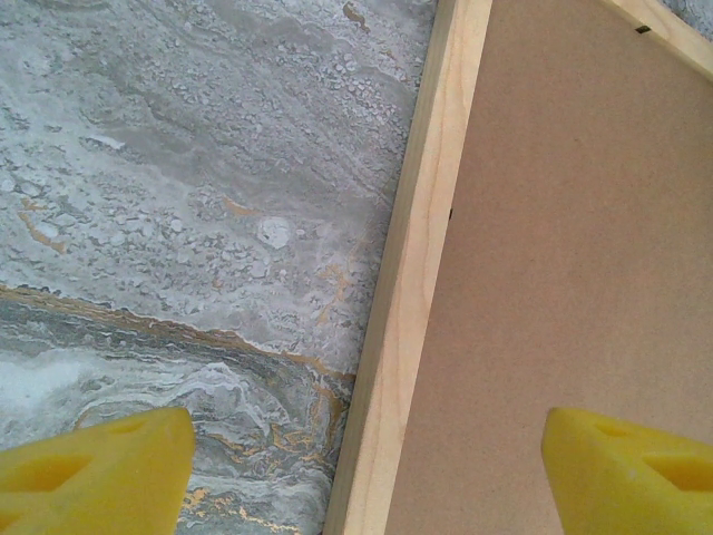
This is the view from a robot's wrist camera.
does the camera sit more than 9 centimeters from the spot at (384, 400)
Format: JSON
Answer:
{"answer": true}
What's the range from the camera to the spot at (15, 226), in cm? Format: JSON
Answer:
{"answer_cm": 11.3}
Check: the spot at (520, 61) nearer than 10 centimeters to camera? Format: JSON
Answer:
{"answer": false}
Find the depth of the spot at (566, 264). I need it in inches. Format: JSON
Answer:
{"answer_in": 7.3}
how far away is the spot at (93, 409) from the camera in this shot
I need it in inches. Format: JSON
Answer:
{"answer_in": 4.7}
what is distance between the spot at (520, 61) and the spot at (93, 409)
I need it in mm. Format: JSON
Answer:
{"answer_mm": 193}
